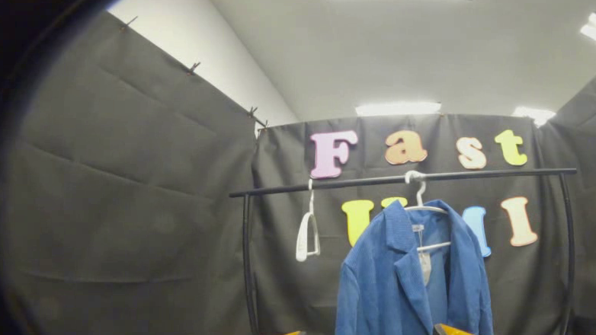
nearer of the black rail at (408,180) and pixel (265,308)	black rail at (408,180)
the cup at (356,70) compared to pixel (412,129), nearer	cup not found
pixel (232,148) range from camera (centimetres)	148
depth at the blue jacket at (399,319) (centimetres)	34
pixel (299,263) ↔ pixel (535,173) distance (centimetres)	109
